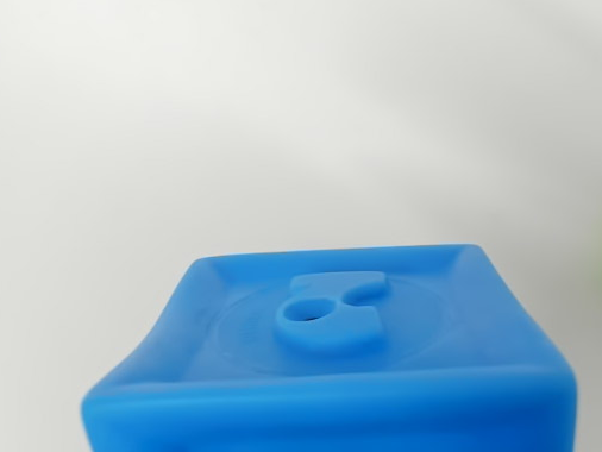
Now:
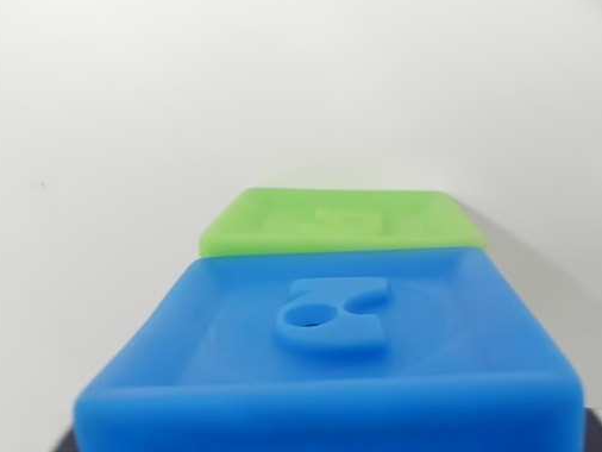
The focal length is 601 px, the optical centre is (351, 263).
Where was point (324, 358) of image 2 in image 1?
moved
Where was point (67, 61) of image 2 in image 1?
[517, 142]
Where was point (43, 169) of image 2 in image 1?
[502, 206]
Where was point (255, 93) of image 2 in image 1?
out of view
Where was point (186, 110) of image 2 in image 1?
[586, 155]
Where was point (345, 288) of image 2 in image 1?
moved
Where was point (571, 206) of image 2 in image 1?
out of view
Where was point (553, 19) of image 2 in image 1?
out of view
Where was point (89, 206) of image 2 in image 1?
[529, 222]
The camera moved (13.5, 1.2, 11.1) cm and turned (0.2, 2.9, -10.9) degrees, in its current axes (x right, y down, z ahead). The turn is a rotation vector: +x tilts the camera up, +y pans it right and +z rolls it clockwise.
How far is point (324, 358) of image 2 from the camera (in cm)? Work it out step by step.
In image 1: it moved, so can't triangulate
Depth ≈ 7.9 cm
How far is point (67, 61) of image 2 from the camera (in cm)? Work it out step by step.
In image 1: (517, 142)
Lens distortion: small
With the camera's turn undone = (517, 142) rotated by (-0.2, -2.9, 10.9) degrees = (504, 176)
Disparity in x = 504 - 67 = 437 px
Pixels from centre = 504 - 351 = 153 px
Depth = (focal length · move right - pixels from centre · move ahead) / disparity = (601 · 13.5 - 153 · 11.1) / 437 = (8113.5 - 1698.3) / 437 = 6415.2 / 437 = 14.7 cm
